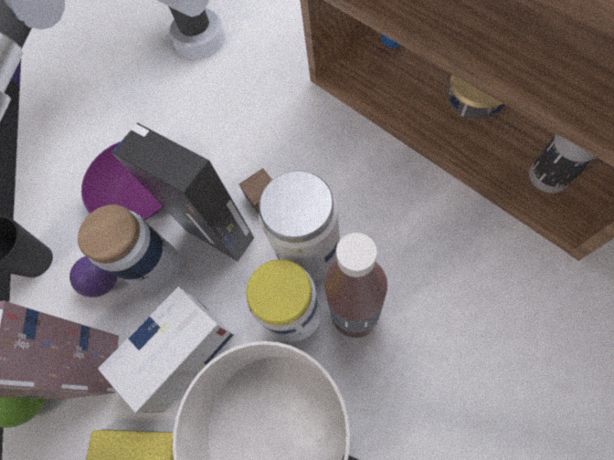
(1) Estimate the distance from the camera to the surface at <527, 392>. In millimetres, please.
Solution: 476 mm
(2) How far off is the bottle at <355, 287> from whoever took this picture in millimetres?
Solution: 353 mm
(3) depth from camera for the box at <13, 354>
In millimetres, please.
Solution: 369 mm
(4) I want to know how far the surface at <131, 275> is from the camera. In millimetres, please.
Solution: 495 mm
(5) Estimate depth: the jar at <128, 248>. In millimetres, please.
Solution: 457 mm
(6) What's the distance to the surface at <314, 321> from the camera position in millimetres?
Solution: 487 mm
